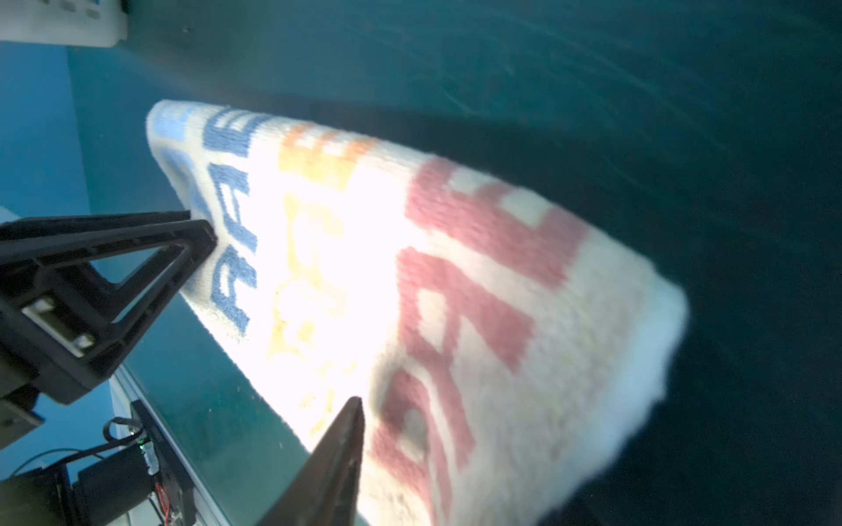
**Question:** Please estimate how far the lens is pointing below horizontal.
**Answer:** About 53 deg.

